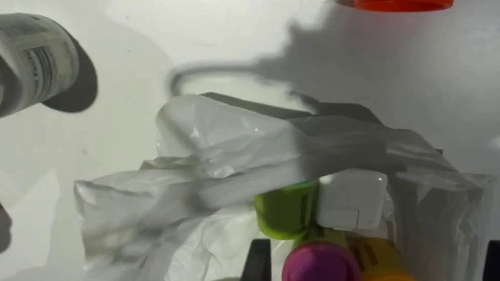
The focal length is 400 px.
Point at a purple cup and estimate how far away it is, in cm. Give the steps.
Position in the image: (321, 277)
Edges: (281, 275), (360, 275)
Size in pixels = 360 - 281 = 79 px
Physical size ≈ 5.0 cm
Distance from the camera = focal length · physical size / size in pixels = 400 · 5.0 / 79 = 25.3 cm
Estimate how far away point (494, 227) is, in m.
0.309
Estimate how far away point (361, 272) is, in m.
0.266
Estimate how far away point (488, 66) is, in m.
0.252
